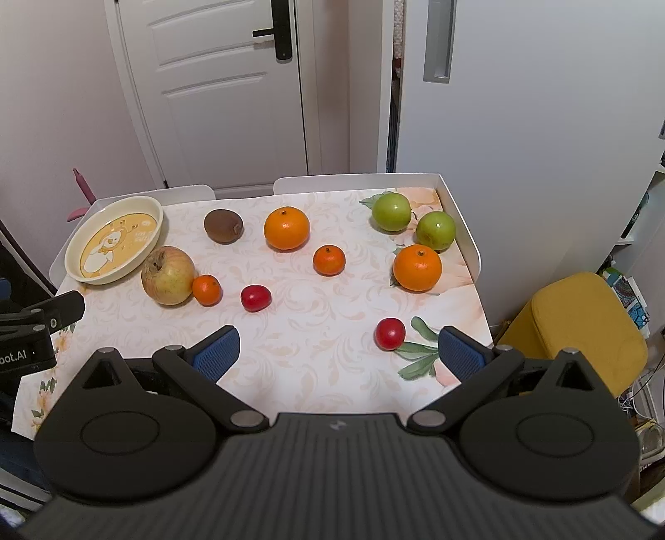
> Claim one: the orange at (416, 267) is longer than the small glossy red fruit at (391, 332). Claim two: the orange at (416, 267) is shorter than the small glossy red fruit at (391, 332). Which one can be accepted, claim one or claim two?
claim one
> A tally swapped the sizes of the two items. Which item, the small glossy red fruit at (391, 332) or the orange at (416, 267), did it record as the small one?
the orange
